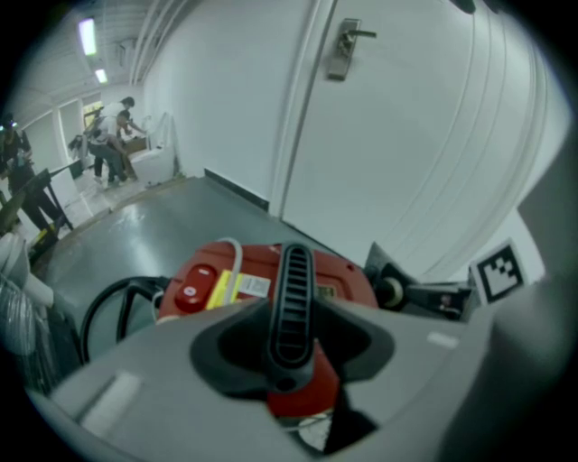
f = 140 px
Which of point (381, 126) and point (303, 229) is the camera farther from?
point (303, 229)
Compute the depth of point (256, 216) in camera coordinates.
90.0 cm
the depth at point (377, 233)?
58.9 cm
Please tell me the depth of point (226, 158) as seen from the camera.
95.6 cm
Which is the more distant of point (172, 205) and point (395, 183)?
point (172, 205)
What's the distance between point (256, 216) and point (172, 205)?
65.2 cm
